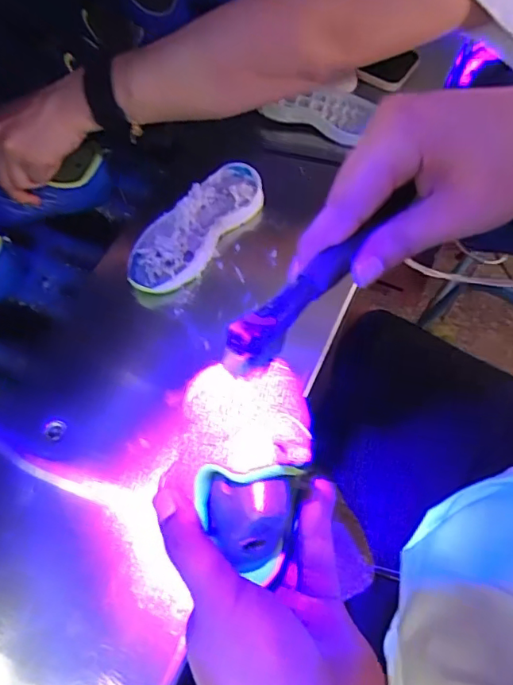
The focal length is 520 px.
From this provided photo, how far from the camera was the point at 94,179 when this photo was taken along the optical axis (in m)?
0.584

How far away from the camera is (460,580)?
0.358 meters

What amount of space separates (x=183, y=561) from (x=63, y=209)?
47.4 centimetres

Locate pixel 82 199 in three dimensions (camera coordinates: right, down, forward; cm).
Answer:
(-19.9, -16.3, 59.2)

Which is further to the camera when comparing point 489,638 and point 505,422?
point 505,422

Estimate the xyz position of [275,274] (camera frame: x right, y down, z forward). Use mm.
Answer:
(19, -68, 520)

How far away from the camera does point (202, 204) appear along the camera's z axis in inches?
21.16

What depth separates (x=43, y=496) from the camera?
0.563 metres

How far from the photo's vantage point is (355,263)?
261mm

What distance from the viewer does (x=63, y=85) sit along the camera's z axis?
0.477 m

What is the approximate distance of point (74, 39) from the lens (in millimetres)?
687

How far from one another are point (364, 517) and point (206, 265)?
1.060ft

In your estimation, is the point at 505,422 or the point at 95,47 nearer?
the point at 505,422

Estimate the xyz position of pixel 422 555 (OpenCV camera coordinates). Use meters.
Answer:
(0.127, 0.163, 0.398)

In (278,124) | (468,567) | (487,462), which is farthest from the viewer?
(278,124)

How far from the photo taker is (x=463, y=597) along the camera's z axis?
1.154 ft

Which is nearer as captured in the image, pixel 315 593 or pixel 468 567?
pixel 315 593

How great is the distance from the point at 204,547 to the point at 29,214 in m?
0.477

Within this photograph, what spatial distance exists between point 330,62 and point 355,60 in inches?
1.01

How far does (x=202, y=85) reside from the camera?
44.9cm

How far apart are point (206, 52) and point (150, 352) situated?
32.6 cm

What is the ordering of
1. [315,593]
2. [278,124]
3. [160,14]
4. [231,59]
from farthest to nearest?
[160,14] > [278,124] > [231,59] > [315,593]

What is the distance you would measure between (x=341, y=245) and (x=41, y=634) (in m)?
0.489
